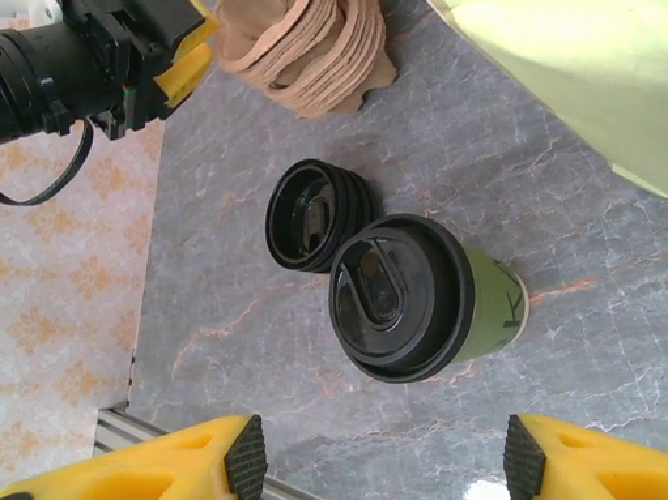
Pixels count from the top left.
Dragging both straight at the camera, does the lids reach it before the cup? no
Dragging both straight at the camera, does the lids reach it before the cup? no
